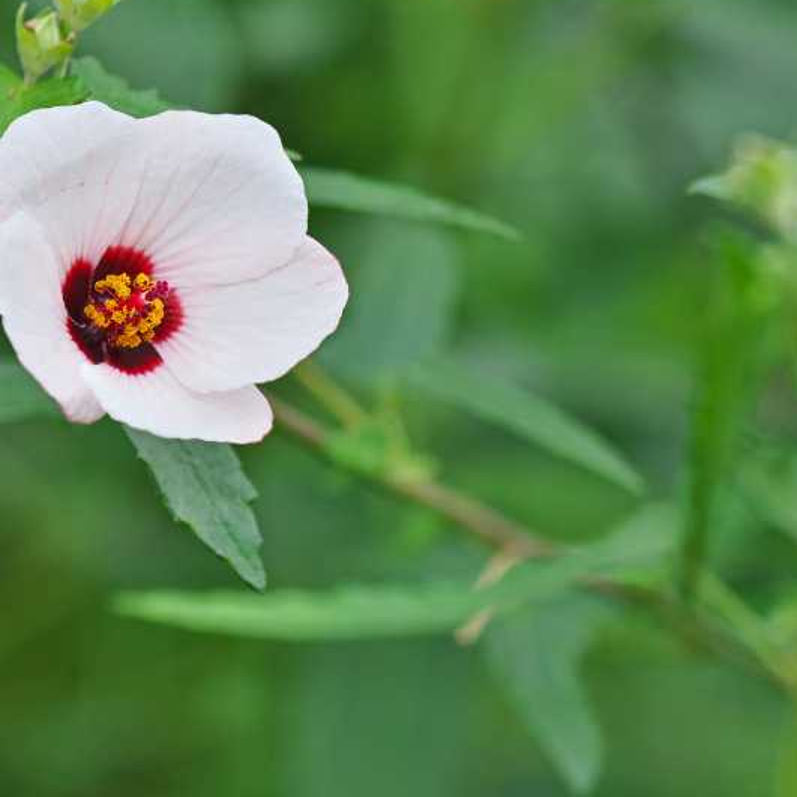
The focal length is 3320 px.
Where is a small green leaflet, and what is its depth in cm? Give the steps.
Location: (398, 601)
Endpoints: (114, 608), (664, 551)
Size in pixels = sqrt((664 - 114)^2 + (608 - 551)^2) = 553 px
True size ≈ 6.7 cm
Depth = focal length * true size / size in pixels = 3320 * 6.7 / 553 = 40.2 cm
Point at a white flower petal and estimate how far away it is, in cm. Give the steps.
Location: (39, 314)
Endpoints: (6, 221), (75, 421)
Size in pixels = sqrt((75 - 6)^2 + (421 - 221)^2) = 212 px
True size ≈ 2.6 cm
Depth = focal length * true size / size in pixels = 3320 * 2.6 / 212 = 40.7 cm
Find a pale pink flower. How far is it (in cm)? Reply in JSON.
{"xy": [156, 266], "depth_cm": 45.0}
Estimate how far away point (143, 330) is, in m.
0.45
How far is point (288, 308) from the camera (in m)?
0.44
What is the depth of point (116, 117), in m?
0.42
